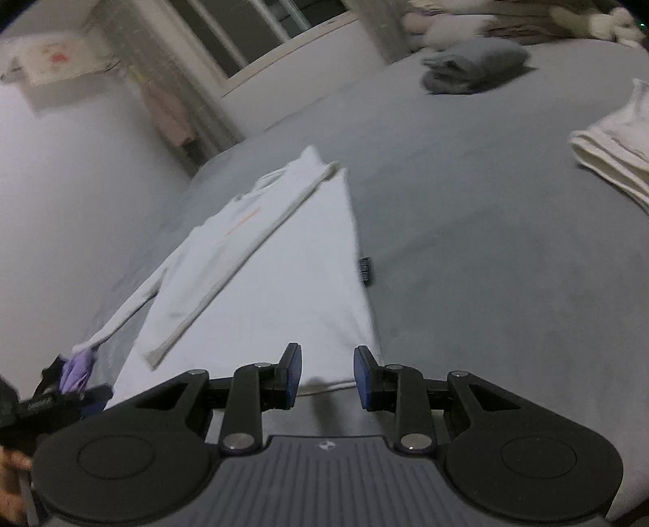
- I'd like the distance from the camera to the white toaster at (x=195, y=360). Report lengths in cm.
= No white toaster in this image
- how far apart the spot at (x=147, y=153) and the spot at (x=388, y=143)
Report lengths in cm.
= 237
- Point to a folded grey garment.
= (x=475, y=65)
